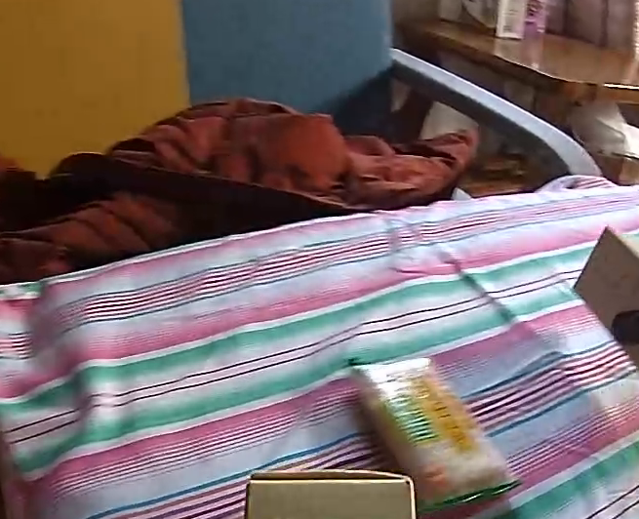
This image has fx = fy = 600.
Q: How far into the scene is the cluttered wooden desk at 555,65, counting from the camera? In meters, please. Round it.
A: 1.09
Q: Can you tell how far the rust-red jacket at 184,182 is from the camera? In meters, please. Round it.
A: 0.56
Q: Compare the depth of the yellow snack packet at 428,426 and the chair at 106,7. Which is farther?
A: chair
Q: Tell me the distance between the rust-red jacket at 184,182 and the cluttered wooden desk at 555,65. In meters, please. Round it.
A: 0.85
